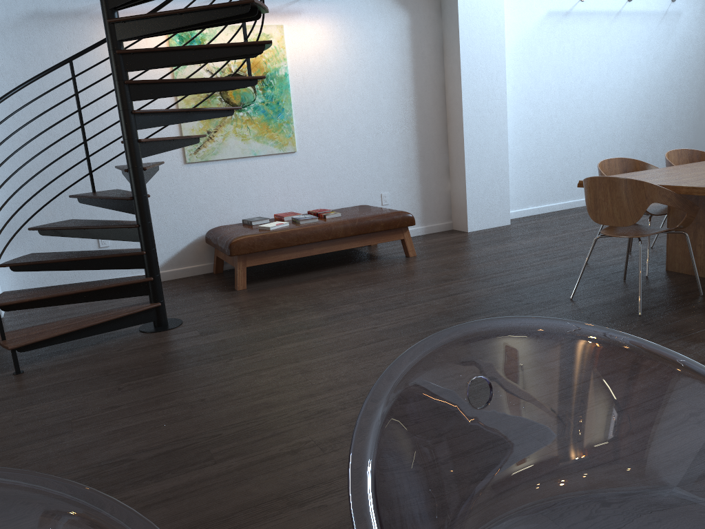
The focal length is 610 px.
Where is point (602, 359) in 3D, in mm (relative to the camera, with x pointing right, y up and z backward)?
(312, -118, -764)

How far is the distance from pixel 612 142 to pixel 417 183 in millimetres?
3005

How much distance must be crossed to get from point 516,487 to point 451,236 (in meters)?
6.02

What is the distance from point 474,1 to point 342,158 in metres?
2.15

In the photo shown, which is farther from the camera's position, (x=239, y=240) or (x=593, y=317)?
(x=239, y=240)

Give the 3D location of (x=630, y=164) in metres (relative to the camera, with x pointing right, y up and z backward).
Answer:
(2.28, 0.81, -5.00)

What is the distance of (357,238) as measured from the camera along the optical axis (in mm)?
5600

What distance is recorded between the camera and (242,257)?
5155 millimetres

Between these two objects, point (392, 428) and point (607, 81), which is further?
point (607, 81)

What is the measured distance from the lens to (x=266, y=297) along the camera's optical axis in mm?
4855

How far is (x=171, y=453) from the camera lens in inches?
100

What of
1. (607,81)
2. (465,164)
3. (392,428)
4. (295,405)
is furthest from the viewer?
(607,81)

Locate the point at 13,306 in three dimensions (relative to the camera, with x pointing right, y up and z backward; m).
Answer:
(-2.17, -0.27, -3.91)

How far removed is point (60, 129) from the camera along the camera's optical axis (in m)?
5.17

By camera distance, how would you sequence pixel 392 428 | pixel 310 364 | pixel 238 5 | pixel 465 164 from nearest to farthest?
pixel 392 428 → pixel 310 364 → pixel 238 5 → pixel 465 164

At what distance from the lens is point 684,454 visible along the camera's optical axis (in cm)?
73

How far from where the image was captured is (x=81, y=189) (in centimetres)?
532

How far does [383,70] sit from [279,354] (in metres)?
3.87

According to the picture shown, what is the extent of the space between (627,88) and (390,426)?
8490mm

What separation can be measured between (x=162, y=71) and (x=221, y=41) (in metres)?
0.61

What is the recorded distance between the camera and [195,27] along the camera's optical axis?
3.85m

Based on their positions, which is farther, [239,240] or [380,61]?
[380,61]

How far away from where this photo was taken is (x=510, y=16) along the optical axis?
22.8 ft
